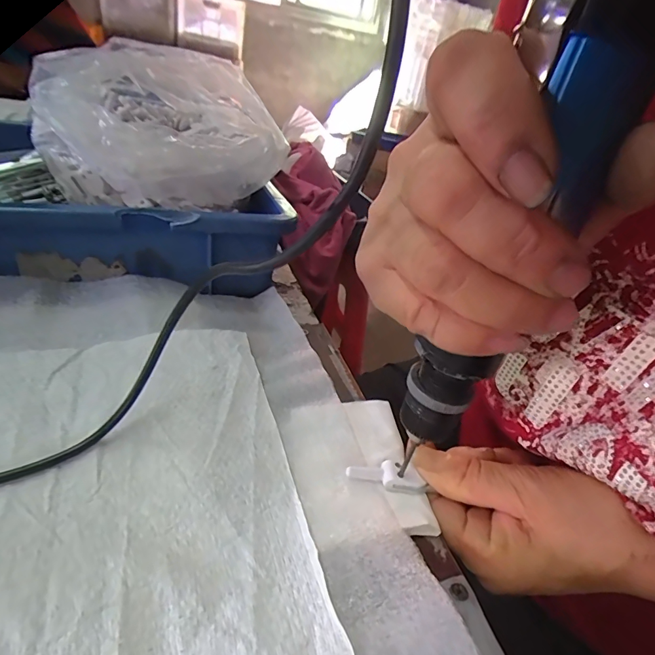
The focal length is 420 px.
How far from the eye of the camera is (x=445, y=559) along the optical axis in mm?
189

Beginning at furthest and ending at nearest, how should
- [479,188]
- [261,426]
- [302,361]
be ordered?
1. [302,361]
2. [261,426]
3. [479,188]

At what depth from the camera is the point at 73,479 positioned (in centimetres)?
19.3

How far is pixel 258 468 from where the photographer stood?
8.34 inches

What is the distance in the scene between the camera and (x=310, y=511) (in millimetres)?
195

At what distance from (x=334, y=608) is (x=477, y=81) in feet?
0.575

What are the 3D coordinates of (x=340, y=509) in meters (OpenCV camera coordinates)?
(0.006, 0.086, 0.197)

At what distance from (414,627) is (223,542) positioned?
8.3 centimetres

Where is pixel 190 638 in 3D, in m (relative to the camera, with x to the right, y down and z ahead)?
(-0.048, 0.108, 0.145)

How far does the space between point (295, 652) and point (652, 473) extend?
0.141m

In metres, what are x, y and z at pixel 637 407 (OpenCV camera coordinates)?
(0.123, 0.032, 0.166)

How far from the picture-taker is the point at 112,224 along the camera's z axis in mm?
282

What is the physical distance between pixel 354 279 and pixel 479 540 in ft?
2.902

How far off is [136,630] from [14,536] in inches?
2.56

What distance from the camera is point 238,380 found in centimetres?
26.1

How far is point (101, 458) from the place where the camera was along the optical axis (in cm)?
20.3

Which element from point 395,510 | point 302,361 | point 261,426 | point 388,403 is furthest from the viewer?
point 302,361

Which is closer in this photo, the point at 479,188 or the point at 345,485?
the point at 479,188

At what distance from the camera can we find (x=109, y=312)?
294 millimetres

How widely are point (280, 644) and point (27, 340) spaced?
0.237 m

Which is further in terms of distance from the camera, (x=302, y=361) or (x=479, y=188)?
(x=302, y=361)

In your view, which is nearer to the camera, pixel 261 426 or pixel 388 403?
pixel 261 426

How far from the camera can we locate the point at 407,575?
0.521 ft
